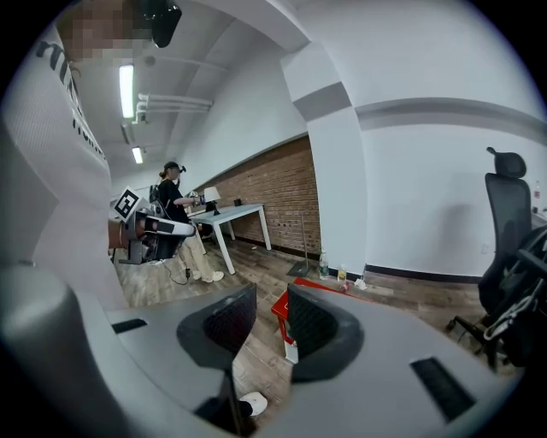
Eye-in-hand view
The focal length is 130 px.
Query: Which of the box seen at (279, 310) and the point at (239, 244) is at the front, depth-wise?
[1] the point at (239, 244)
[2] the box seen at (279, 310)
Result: [2]
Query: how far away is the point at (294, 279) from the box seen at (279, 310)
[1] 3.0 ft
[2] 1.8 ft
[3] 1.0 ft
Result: [1]
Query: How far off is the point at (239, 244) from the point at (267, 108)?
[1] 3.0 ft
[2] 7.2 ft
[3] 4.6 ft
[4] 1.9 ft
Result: [2]
